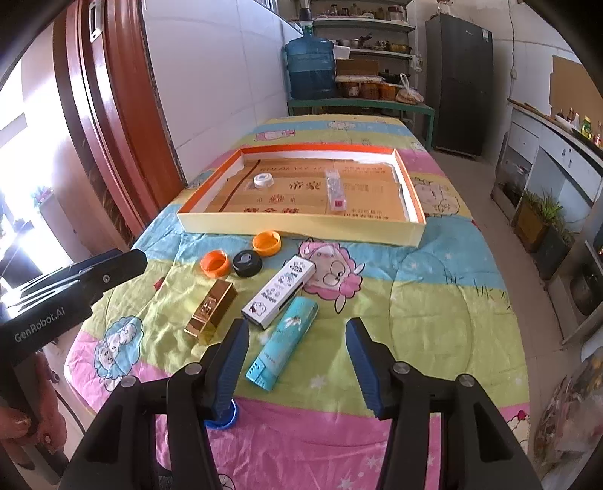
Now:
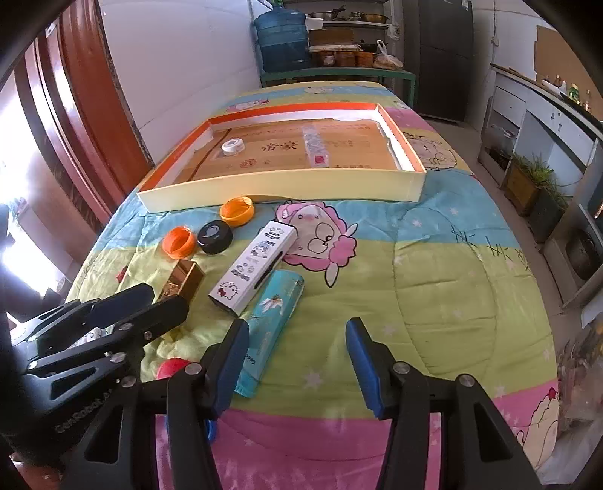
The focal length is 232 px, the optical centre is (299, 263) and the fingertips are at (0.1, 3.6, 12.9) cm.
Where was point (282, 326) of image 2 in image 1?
[299, 340]
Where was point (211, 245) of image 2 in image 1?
[245, 270]
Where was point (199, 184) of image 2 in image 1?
[234, 215]
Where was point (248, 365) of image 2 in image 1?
[270, 366]
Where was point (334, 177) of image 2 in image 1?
[349, 224]
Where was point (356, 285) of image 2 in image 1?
[358, 313]
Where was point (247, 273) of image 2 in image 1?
[274, 296]
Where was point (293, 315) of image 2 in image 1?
[308, 332]
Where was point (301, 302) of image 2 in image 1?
[315, 323]
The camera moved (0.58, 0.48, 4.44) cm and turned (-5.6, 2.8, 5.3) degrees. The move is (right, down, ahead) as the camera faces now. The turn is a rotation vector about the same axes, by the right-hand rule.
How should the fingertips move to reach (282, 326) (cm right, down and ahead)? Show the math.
Same point in image 1: (299, 340)
Lens distortion: too large to triangulate
Depth ~ 13.1 cm
Right of the camera = (x - centre x) * depth / focal length = (282 - 299) * 13.1 / 232 = -1.0 cm
Down from the camera = (y - centre y) * depth / focal length = (326 - 263) * 13.1 / 232 = 3.6 cm
From the fingertips = (right, down, depth) - fingertips = (-1.0, 3.6, 13.1) - (0.1, 3.6, 12.9) = (-1.1, 0.0, 0.2) cm
Would the fingertips close on that exact spot? yes
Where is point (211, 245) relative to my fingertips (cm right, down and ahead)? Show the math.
Same point in image 1: (245, 270)
Lens distortion: too large to triangulate
Depth ~ 17.5 cm
Right of the camera ~ -7.0 cm
Down from the camera ~ -1.4 cm
From the fingertips = (right, down, depth) - fingertips = (-7.0, -1.4, 17.5) - (0.1, 3.6, 12.9) = (-7.1, -5.0, 4.6) cm
Would the fingertips close on that exact spot? no
